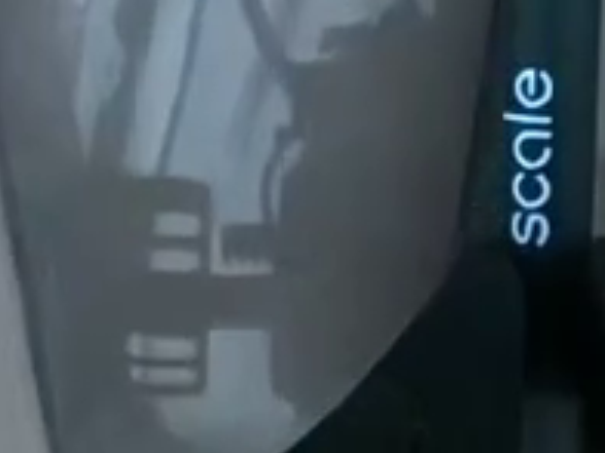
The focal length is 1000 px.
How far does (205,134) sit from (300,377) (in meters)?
0.04

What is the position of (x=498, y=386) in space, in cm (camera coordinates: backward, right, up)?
(-7.0, 1.4, -1.1)

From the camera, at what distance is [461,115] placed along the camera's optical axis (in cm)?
14.7

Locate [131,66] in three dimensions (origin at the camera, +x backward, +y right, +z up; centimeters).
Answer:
(-15.0, -2.5, 2.4)

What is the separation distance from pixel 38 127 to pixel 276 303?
4.3 centimetres

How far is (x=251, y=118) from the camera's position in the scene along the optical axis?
149mm

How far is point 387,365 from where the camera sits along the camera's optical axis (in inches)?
2.90

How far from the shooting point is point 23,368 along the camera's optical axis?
0.507 feet

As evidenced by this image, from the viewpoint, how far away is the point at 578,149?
0.319ft

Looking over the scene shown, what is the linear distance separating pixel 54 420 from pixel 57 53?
5.3 cm

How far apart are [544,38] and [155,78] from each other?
0.228 feet

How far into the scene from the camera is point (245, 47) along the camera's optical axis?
0.487 feet

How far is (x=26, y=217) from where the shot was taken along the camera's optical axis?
15.3 centimetres

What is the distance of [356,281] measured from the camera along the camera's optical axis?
5.94 inches

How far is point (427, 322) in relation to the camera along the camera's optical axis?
0.08m

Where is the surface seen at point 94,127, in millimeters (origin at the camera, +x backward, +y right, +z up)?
(-151, -30, 15)
